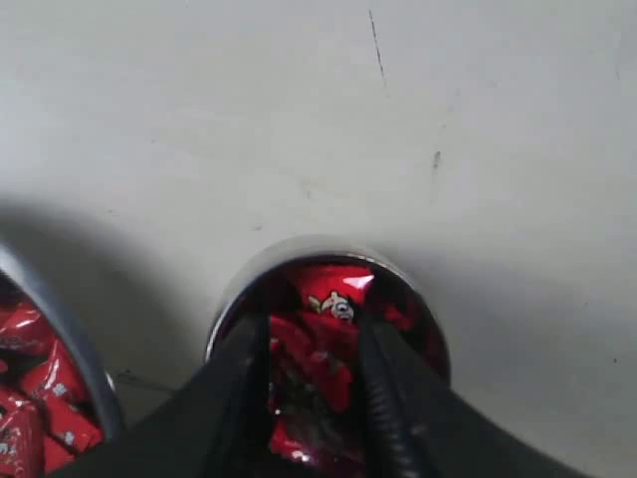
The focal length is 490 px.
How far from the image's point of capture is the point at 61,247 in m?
0.202

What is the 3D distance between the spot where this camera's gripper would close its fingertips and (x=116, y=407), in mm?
88

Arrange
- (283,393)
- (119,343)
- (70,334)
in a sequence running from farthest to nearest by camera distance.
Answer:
(119,343) → (70,334) → (283,393)

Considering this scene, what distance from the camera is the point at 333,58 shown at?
0.690ft

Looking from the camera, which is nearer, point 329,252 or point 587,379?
point 329,252

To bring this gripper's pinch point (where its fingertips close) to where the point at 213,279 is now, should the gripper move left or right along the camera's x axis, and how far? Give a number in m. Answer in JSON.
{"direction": "left", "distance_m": 0.043}

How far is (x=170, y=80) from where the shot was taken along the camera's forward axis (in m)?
0.206

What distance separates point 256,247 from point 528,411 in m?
0.136

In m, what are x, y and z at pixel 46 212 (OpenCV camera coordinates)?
(-0.110, -0.002, 0.202)

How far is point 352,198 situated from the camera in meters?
0.210

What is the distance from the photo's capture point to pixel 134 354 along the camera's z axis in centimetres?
20.3

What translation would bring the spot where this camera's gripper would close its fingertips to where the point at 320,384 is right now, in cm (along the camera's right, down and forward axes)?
(0.2, 1.0, 0.4)

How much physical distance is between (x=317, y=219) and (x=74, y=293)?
0.104 metres

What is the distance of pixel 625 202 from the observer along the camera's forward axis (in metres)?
0.217

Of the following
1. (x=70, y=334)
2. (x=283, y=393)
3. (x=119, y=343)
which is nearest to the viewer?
(x=283, y=393)

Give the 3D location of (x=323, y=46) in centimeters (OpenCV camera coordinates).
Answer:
(0.3, -7.3, 21.0)

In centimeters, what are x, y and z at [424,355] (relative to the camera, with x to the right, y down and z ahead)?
(3.1, 3.9, 14.1)

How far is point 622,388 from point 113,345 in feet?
0.715

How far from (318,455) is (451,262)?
0.119 meters

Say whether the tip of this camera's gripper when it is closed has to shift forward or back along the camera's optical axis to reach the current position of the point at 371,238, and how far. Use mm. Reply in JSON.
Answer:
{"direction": "forward", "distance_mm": 90}

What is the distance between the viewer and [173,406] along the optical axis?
3.01 inches

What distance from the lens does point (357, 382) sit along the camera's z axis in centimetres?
11.7

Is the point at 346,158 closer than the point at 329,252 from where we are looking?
No

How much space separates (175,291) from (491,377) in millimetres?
139

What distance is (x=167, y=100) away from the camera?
20.5 cm

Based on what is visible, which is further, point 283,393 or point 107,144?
point 107,144

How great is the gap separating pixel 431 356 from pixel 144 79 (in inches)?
6.16
